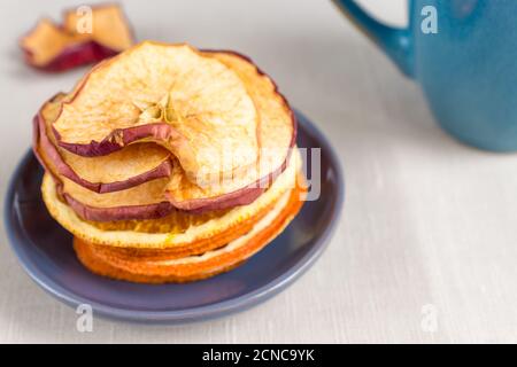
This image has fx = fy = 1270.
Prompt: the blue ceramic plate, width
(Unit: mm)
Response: 93 mm

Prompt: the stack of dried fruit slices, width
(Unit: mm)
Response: 76 mm

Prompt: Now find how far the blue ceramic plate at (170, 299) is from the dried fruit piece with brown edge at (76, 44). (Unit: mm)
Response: 157 mm

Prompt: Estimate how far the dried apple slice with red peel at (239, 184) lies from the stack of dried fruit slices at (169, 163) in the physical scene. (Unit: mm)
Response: 21 mm

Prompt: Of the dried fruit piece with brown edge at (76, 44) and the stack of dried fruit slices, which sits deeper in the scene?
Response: The dried fruit piece with brown edge

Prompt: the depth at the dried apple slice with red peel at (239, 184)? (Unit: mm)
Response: 372 mm

